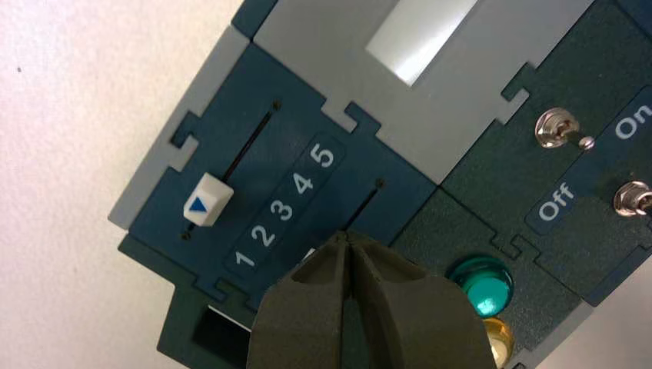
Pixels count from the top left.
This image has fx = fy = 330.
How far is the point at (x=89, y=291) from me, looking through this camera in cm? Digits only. 24.9
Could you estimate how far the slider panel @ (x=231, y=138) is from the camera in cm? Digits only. 13.9
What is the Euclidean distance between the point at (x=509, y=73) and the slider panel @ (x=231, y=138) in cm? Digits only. 11.9
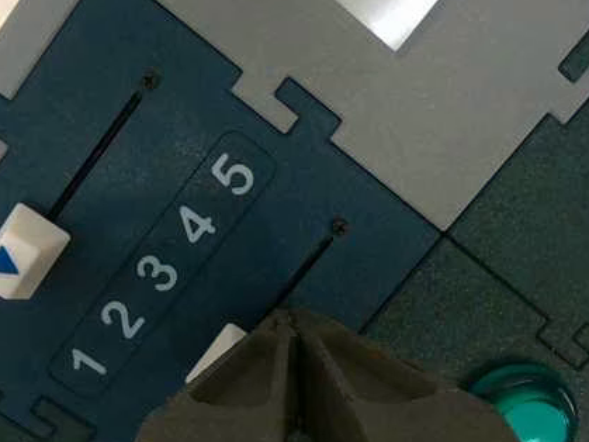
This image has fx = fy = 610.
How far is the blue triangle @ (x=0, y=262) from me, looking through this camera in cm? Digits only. 12.6
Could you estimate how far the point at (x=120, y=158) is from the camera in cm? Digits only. 13.9
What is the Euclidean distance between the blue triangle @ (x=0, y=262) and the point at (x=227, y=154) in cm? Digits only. 5.5
